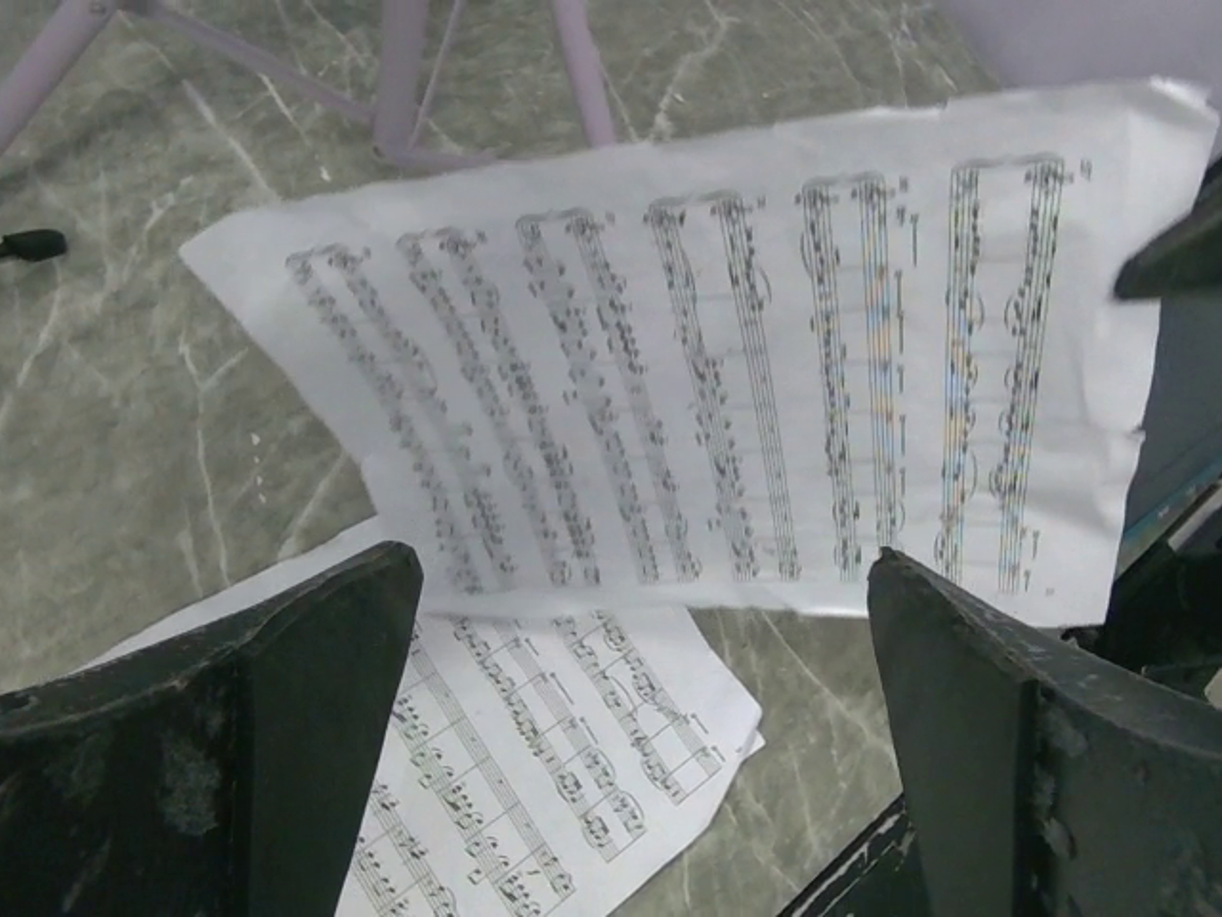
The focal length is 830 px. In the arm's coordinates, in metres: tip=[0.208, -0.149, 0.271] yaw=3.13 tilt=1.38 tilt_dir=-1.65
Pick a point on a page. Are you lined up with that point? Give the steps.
Page: pixel (707, 363)
Where the gripper would land, going straight down: (455, 752)
Gap right in the image: about 0.044 m
Gap up in the image: about 0.100 m
Image right, in the arm's axes = (cos(yaw), sin(yaw)) = (cos(3.13), sin(3.13)) = (-1.000, 0.012)
Image up, in the arm's axes = (-sin(yaw), cos(yaw)) = (-0.012, -1.000)
Move = gap right * image right + gap up * image up = 0.044 * (-1.000, 0.012) + 0.100 * (-0.012, -1.000) = (-0.045, -0.099) m
Target = tip + move = (0.208, -0.149) + (-0.045, -0.099) = (0.163, -0.248) m
Length of the move = sqrt((-0.045)^2 + (-0.099)^2) = 0.109 m
Lined up (within 0.02 m)? 0.109 >= 0.02, so no
